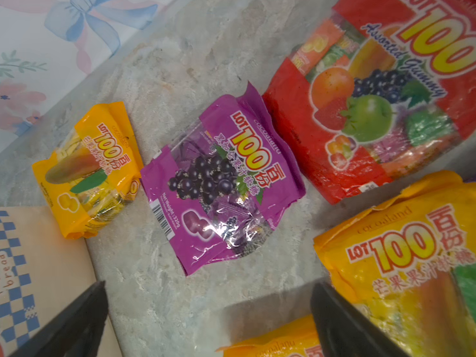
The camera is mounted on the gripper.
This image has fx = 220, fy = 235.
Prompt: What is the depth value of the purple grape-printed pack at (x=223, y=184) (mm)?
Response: 237 mm

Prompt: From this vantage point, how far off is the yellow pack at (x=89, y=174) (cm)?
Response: 32.5 cm

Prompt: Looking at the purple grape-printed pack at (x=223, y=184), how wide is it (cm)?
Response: 16.8 cm

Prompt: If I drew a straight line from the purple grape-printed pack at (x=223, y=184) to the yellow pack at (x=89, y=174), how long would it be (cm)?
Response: 21.4 cm

